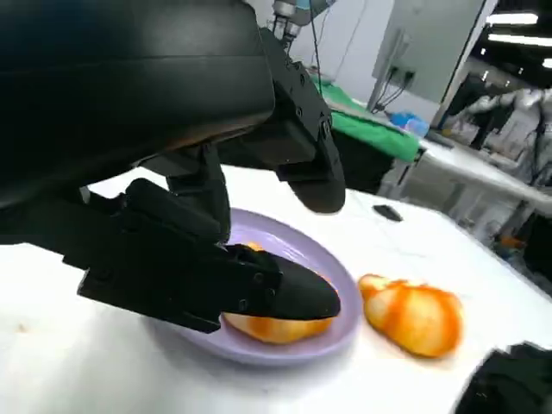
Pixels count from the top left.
Give a pixel on any bread, and its distance along the optical axis in m. -> (276, 326), 0.24 meters
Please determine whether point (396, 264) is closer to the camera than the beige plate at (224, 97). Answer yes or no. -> not found
How far do you reckon point (202, 367) is from point (373, 109)? Use m. Roughly is fine. -> 1.45 meters
How far away from the viewer does the plate at (340, 266) sit? Use m. Roughly is fine. -> 0.35 meters
Relative to the camera, is point (339, 376) nearer than point (452, 237)? Answer yes or no. -> yes
